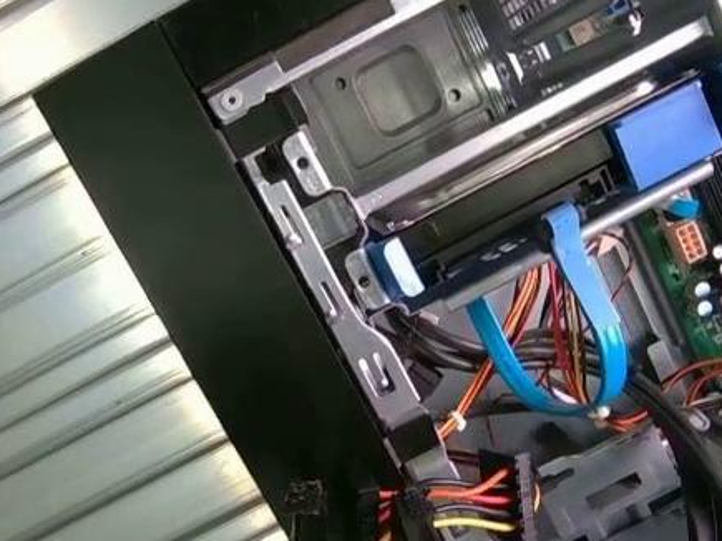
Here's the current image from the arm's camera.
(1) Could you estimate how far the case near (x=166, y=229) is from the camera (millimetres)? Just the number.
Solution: 160
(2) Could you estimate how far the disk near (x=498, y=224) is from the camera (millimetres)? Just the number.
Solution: 188
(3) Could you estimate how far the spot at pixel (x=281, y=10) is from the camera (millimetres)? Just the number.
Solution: 154
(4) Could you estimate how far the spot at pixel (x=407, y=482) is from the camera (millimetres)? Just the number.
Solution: 177
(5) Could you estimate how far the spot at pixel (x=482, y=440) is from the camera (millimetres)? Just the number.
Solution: 362
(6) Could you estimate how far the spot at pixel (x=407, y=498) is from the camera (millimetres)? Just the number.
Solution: 152
